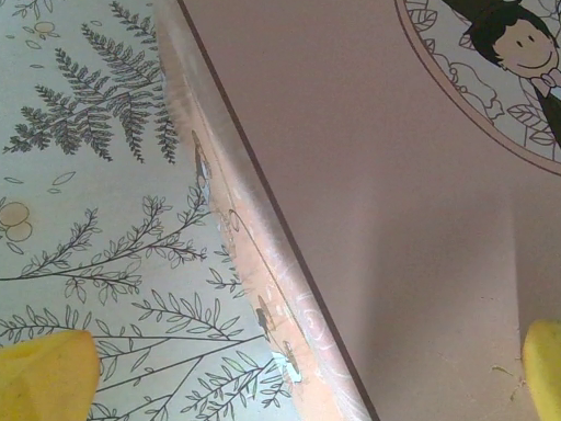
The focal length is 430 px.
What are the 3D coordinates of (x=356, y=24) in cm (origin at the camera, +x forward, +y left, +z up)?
(11.6, -2.1, 5.2)

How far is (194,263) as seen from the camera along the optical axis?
17.3 cm

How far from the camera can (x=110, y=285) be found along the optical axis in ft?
0.540

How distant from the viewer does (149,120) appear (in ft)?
0.627

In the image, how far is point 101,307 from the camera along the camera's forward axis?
16.1cm

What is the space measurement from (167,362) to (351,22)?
13.1 centimetres

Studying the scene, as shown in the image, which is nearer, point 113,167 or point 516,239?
point 516,239

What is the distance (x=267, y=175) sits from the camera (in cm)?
9.9

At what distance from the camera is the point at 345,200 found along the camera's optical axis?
10.0 cm

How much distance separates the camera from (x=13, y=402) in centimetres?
7.3

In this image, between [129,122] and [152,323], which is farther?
[129,122]

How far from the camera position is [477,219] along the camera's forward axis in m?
0.104

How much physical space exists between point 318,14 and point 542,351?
0.098 metres

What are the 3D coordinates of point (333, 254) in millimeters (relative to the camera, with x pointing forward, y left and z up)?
(96, -12, -10)

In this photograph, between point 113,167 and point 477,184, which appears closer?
point 477,184

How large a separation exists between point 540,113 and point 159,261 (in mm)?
142

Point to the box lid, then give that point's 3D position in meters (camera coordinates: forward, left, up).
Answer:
[385,149], at (0.105, -0.026, 0.015)

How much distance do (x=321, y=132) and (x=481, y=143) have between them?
0.044 metres
